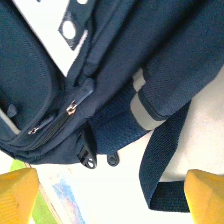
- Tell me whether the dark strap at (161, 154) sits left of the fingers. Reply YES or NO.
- NO.
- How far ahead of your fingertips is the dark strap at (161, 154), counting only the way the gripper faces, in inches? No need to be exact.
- 2 inches.
